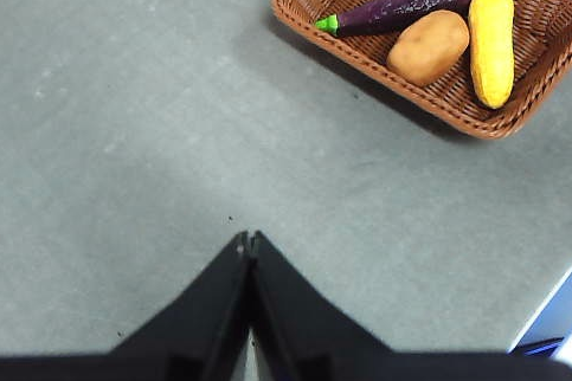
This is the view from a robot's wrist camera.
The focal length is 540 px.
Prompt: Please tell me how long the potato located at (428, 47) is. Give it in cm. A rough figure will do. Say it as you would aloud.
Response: Eight centimetres.

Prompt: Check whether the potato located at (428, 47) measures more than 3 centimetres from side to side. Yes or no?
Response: Yes.

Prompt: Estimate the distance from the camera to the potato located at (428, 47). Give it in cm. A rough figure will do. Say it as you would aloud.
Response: Fifty-two centimetres.

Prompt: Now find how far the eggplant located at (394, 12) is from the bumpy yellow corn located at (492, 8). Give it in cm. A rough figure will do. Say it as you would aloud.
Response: Nine centimetres.

